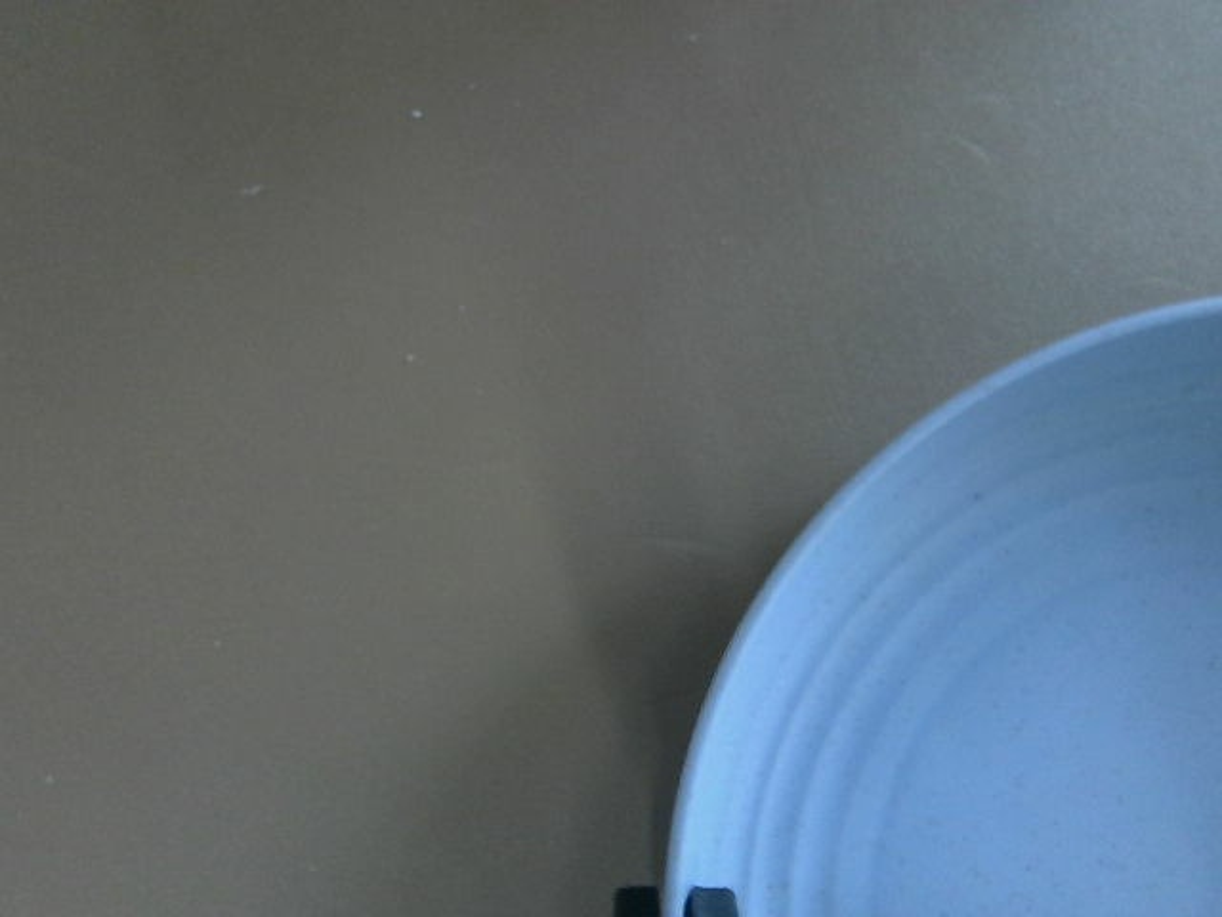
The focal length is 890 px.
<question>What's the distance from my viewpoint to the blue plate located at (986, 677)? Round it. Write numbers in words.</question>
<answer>Seventeen centimetres.</answer>
